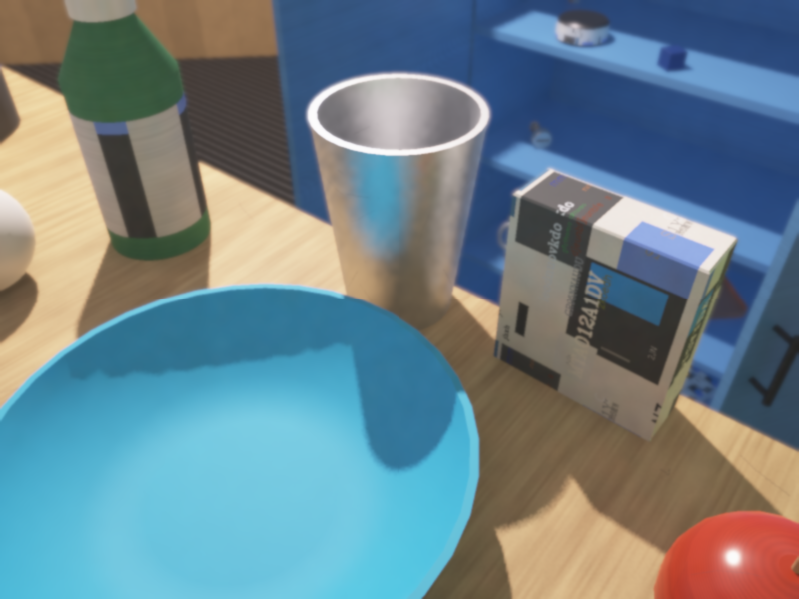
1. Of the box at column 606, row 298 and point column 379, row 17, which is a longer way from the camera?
Point column 379, row 17
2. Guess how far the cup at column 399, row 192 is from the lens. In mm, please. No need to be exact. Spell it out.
Two hundred seventy-eight millimetres
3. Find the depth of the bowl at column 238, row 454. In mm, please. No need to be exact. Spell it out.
Two hundred eighty millimetres
